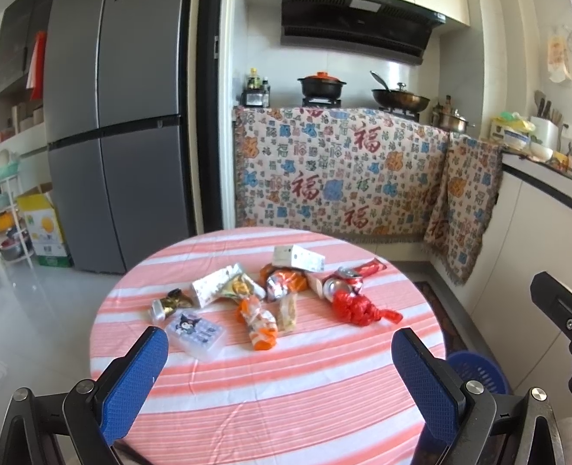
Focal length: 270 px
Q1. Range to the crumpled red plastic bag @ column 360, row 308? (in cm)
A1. 42.9 centimetres.

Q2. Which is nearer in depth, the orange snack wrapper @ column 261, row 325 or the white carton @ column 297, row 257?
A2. The orange snack wrapper.

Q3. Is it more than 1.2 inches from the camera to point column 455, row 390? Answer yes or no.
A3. Yes.

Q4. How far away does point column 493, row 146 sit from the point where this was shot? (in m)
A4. 0.769 metres.

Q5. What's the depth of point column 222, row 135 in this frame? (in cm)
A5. 98.0 centimetres.

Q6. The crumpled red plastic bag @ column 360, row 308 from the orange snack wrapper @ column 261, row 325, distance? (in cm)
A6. 17.1 centimetres.

